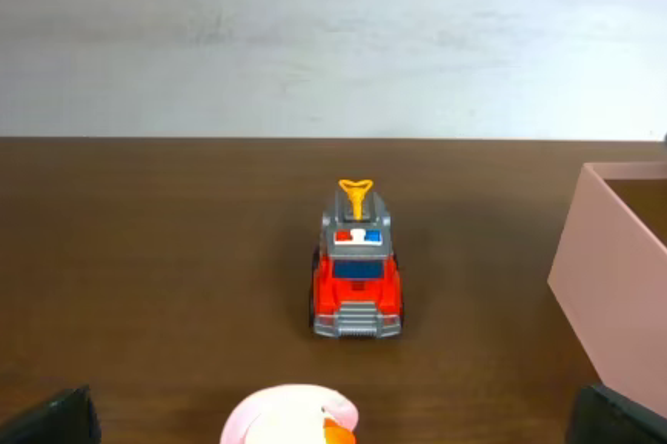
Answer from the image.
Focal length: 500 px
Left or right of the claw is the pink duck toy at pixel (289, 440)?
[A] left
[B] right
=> [A] left
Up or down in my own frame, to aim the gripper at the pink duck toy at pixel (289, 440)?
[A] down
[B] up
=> [A] down
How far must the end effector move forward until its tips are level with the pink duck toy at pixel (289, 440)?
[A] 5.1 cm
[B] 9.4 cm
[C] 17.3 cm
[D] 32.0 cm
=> [B] 9.4 cm
